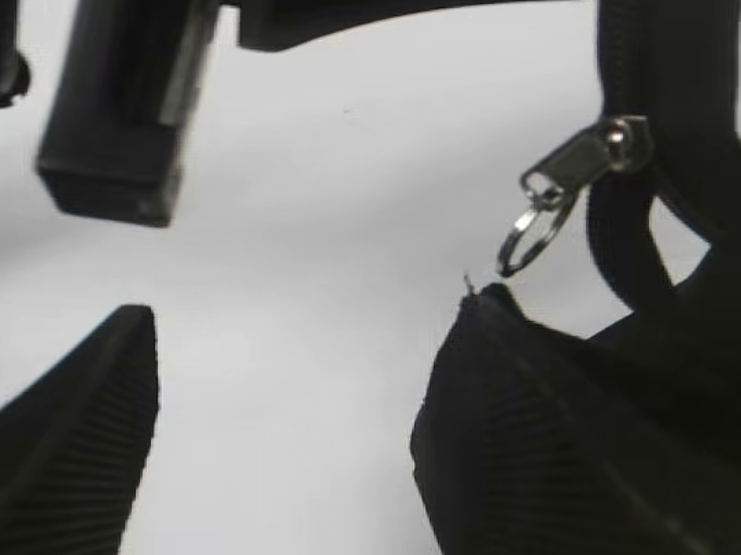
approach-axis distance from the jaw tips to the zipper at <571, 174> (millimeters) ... 31
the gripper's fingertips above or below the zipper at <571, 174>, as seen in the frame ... below
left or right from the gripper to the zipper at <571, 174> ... right
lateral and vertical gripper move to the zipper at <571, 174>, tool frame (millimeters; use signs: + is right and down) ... (57, -23)
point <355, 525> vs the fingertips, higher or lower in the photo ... lower
